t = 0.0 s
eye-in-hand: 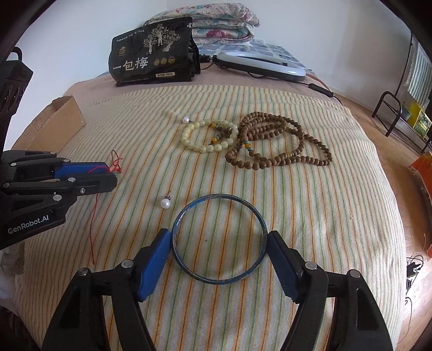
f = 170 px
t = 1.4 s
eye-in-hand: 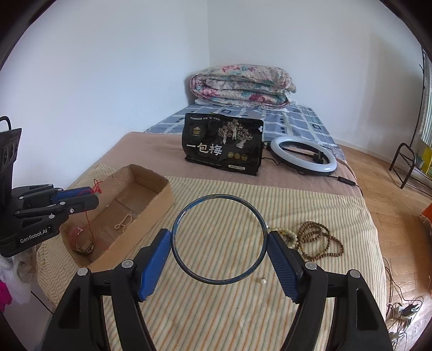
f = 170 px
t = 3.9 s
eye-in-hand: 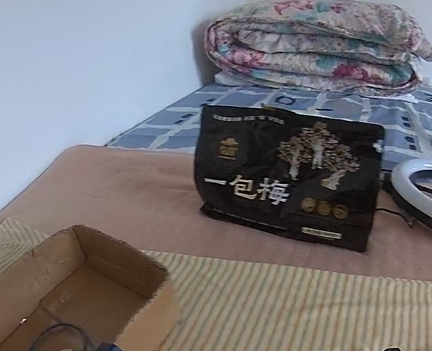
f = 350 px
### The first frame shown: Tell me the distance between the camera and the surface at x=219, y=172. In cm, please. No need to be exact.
15

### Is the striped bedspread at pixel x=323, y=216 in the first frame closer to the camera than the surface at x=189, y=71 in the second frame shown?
yep

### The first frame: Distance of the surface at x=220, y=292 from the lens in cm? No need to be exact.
10

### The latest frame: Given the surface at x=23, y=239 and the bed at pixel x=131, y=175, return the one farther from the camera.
bed at pixel x=131, y=175

